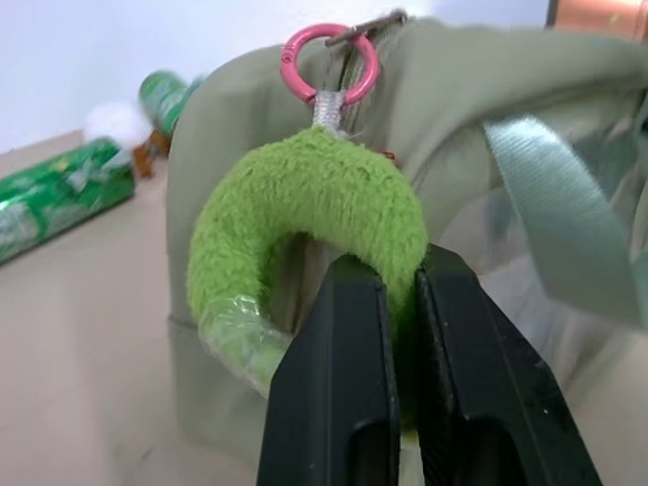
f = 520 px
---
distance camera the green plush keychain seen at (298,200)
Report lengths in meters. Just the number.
0.093
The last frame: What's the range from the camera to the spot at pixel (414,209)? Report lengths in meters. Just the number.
0.083
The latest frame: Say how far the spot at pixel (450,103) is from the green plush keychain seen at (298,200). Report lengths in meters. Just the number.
0.045
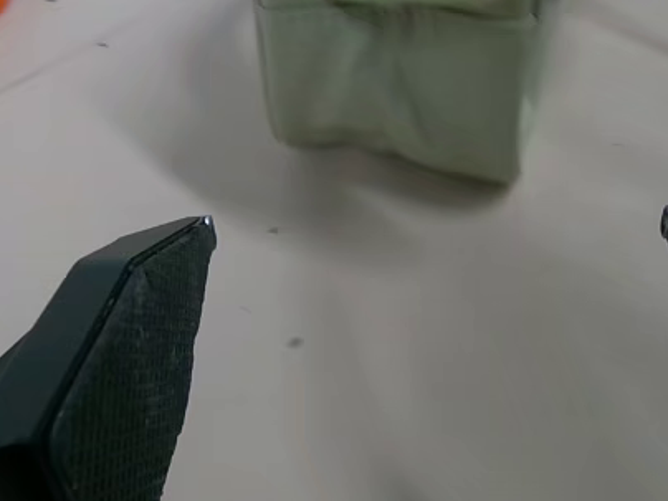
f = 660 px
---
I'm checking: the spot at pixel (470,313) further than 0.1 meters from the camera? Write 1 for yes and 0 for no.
1
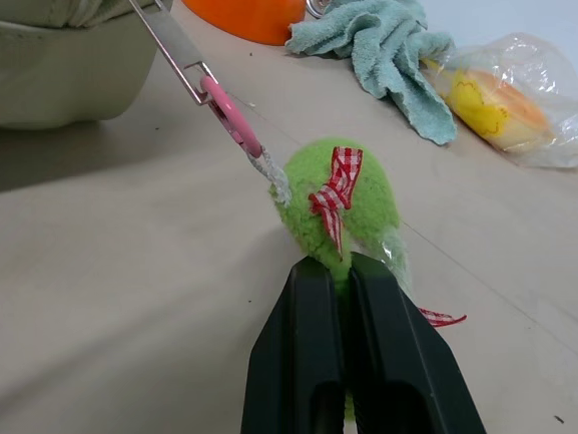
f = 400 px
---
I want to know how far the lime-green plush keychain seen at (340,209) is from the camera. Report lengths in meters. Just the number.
0.092
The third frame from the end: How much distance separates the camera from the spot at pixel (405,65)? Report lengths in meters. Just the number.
0.118
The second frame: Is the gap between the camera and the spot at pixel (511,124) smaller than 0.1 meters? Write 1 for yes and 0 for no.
0
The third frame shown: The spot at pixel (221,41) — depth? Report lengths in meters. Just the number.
0.300
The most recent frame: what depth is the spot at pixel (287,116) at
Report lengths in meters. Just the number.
0.258
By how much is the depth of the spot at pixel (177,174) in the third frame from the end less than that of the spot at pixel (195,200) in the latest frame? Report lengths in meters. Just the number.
0.033
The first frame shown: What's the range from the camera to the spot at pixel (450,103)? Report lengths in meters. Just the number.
0.113
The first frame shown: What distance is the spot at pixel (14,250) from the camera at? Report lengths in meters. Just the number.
0.376
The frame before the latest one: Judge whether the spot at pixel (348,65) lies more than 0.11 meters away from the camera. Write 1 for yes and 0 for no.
1
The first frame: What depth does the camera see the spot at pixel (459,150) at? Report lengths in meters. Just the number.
0.117
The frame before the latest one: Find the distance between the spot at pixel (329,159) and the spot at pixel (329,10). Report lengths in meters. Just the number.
0.064
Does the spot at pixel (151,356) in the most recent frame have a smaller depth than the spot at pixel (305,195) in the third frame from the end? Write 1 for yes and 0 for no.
0
